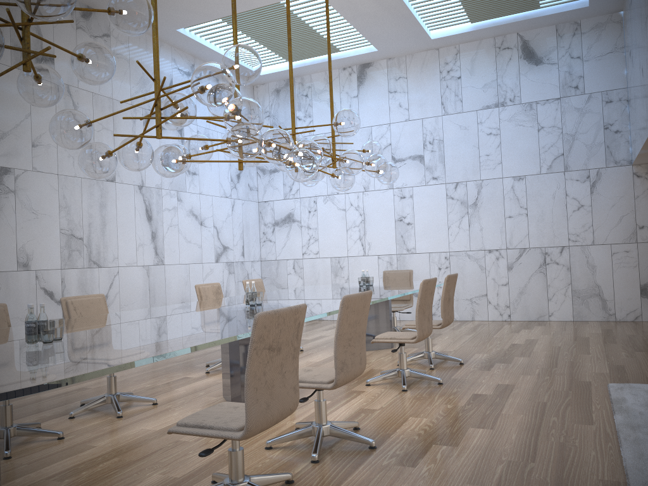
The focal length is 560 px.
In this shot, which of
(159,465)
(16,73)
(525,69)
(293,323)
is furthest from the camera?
(525,69)

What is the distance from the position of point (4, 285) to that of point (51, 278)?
2.13 feet

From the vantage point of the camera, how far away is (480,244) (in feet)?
32.7

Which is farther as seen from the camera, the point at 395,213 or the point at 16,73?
the point at 395,213

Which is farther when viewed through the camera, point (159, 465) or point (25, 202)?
point (25, 202)

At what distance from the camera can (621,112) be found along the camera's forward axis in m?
9.05

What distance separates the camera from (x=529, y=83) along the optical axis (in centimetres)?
966

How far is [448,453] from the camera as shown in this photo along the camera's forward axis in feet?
11.2

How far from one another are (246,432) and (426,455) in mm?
1388

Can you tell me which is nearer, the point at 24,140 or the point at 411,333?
the point at 411,333

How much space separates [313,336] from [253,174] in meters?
4.34

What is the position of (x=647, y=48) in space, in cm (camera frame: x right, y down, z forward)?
(363, -218, 630)

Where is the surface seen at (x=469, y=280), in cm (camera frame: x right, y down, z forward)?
(260, 66, 1006)

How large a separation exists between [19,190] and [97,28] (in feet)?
9.26

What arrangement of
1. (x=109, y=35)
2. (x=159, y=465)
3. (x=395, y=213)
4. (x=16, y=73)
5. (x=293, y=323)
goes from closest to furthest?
(x=293, y=323) → (x=159, y=465) → (x=16, y=73) → (x=109, y=35) → (x=395, y=213)

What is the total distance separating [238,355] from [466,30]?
7.41 metres

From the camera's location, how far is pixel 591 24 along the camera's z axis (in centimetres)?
925

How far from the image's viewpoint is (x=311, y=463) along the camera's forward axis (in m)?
3.36

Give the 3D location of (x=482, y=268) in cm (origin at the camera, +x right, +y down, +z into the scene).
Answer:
(281, 45, 996)

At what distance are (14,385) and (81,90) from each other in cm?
686

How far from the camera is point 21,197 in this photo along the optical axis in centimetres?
691

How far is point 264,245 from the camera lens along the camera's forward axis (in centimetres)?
1186

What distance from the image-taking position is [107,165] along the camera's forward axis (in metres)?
4.24
